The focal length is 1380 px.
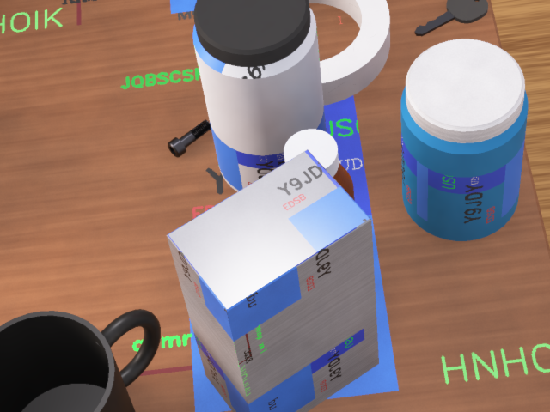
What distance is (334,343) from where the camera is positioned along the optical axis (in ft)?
2.54

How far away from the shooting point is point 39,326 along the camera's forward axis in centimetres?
77.7

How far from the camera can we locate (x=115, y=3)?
101.5 cm

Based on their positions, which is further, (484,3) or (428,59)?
(484,3)

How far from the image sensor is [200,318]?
74.7 cm

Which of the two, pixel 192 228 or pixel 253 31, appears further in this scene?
pixel 253 31

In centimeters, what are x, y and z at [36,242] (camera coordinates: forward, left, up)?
(90.2, 15.6, -2.4)

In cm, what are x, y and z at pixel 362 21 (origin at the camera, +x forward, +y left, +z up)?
(95.3, -6.0, 12.8)

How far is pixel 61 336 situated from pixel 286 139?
183mm

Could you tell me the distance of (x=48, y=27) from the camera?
1007 millimetres

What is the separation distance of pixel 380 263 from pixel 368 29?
0.574 feet

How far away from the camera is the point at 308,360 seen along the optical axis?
77.1cm

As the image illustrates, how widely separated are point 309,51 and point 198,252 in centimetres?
16.6

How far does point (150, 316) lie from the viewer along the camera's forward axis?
79.0 cm

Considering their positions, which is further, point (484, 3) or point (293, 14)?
point (484, 3)

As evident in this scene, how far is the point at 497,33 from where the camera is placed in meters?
0.97

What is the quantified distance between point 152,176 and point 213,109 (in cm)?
10.2
